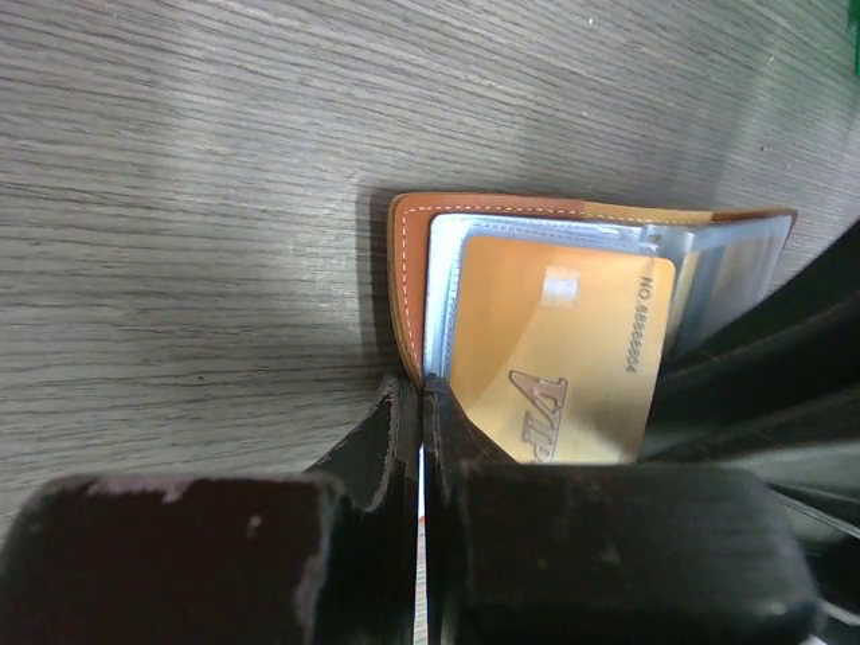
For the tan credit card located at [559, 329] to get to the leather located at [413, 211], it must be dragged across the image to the left.
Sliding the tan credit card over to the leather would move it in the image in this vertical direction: up.
